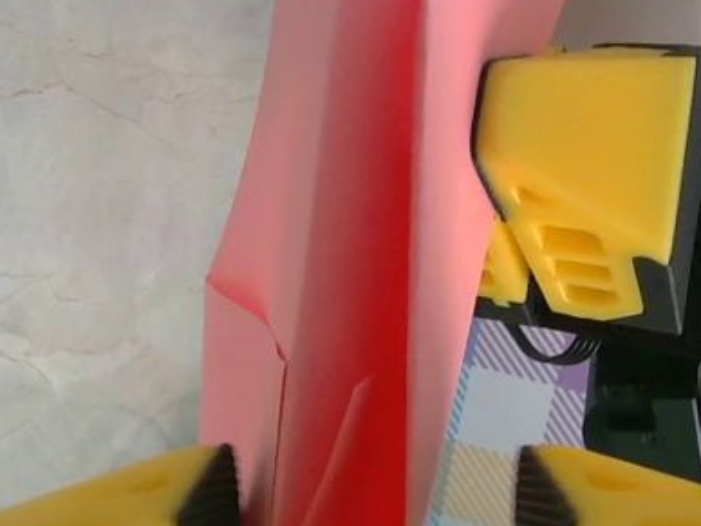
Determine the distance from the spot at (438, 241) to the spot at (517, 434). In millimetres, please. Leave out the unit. 691
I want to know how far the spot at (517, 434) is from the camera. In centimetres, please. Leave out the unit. 73.3
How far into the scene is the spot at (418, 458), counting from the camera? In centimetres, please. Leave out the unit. 7.8
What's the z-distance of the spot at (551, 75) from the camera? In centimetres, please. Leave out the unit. 10.2
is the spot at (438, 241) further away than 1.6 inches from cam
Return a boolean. true
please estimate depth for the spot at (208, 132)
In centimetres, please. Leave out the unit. 43.1
